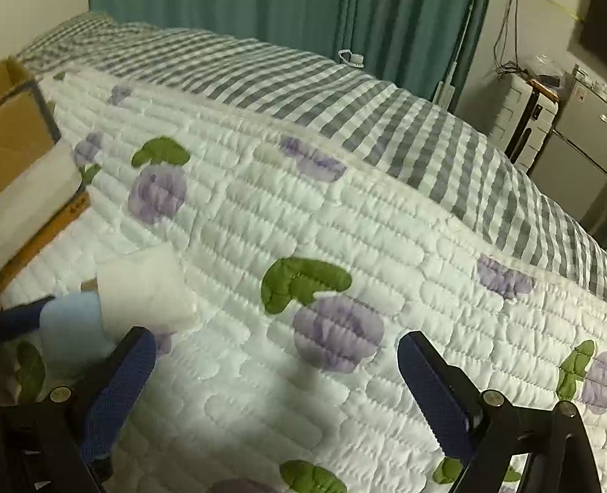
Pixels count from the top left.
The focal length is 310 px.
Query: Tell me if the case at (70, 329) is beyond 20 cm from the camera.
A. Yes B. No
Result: B.
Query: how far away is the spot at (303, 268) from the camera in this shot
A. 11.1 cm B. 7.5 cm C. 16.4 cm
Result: C.
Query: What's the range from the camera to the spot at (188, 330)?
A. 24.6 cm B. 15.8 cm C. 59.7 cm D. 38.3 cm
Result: B.
